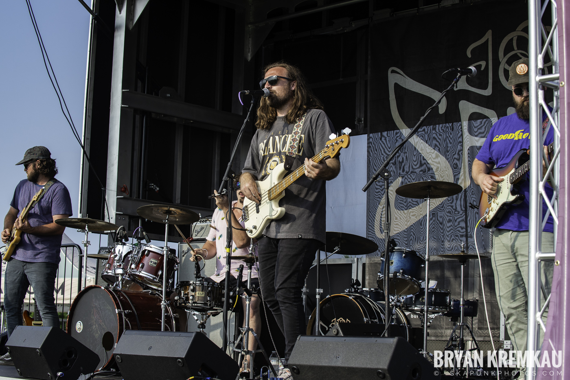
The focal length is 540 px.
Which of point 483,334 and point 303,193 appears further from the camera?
point 483,334

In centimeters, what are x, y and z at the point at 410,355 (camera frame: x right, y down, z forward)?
(50, 66, 215)

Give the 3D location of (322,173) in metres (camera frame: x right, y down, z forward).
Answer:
(0.20, -0.08, 2.85)

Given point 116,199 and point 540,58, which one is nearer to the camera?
point 540,58

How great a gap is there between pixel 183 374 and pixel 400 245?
4395 mm

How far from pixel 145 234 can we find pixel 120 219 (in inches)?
59.2

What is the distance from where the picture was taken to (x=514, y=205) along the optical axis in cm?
285

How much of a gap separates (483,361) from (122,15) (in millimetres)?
5809

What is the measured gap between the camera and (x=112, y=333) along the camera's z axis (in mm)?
4445

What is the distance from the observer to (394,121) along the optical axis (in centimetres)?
699

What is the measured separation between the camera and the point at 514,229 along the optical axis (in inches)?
111

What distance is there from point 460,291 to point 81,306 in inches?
157

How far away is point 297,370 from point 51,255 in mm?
2848

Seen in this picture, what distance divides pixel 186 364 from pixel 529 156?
2024mm

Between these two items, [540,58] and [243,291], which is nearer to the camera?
[540,58]

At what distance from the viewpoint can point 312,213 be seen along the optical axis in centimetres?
303

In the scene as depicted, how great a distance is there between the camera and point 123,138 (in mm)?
6844

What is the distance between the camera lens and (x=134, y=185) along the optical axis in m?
6.88

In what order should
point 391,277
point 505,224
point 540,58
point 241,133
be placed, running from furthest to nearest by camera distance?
point 391,277, point 241,133, point 505,224, point 540,58

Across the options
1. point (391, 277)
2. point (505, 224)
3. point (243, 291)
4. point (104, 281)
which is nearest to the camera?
point (505, 224)

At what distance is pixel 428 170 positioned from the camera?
6.64 m

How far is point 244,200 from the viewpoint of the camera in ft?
11.4

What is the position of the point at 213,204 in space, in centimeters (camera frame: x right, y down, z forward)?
(-101, 21, 765)
